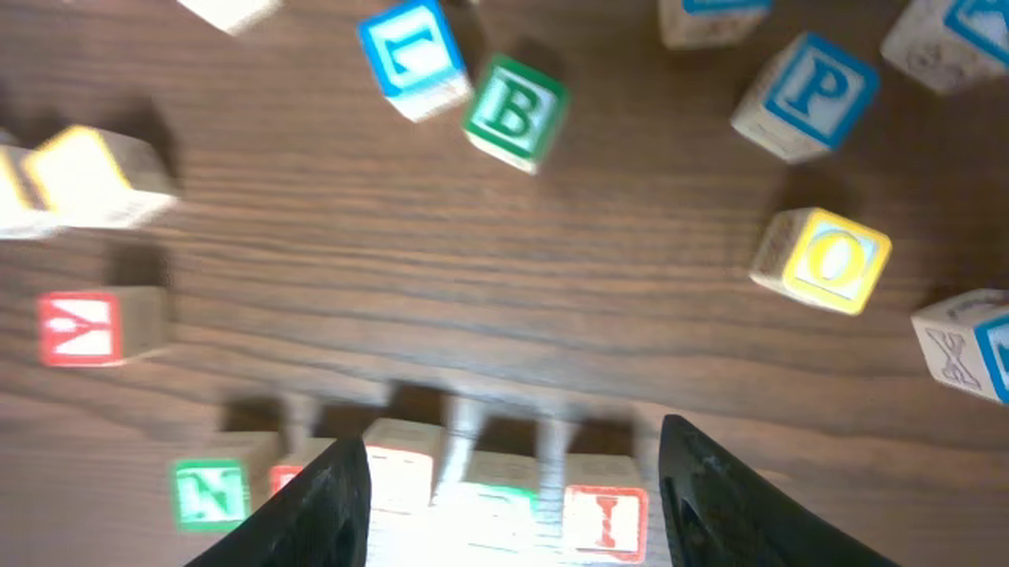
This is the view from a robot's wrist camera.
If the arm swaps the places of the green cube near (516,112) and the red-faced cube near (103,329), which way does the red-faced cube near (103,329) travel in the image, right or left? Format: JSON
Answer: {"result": "right"}
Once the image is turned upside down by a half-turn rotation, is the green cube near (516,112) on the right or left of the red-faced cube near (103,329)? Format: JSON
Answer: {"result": "left"}
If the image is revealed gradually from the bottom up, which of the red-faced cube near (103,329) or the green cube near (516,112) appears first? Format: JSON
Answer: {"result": "the red-faced cube"}
